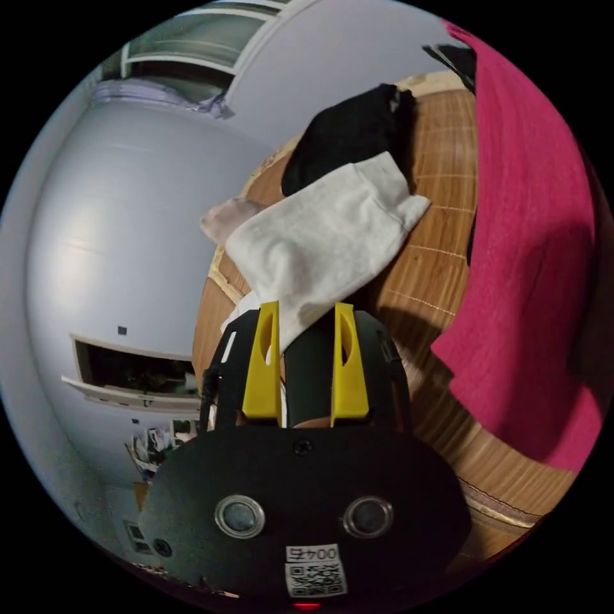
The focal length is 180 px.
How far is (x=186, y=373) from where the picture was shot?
319.2 cm

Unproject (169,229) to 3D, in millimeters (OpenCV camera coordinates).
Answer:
(-1412, -852, 1416)

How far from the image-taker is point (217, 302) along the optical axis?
115.6 cm

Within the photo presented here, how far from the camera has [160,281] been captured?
5.127ft

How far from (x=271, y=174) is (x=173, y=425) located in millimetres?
3473

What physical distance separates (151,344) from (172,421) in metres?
1.429

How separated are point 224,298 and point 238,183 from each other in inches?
55.93

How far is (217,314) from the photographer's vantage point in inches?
43.63

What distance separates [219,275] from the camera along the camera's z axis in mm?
1244

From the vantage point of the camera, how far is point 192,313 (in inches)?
75.54

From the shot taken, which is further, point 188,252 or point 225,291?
point 188,252

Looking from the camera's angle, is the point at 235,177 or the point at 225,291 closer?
the point at 225,291

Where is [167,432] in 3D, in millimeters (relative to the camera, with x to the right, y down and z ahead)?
(-2205, 1921, 1913)

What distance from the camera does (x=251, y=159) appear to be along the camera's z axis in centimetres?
142.1

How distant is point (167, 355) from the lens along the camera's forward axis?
1.909 meters

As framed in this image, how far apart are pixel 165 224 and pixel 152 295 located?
79.0 centimetres

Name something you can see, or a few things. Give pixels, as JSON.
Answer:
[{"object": "red cloth", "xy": [531, 256]}]
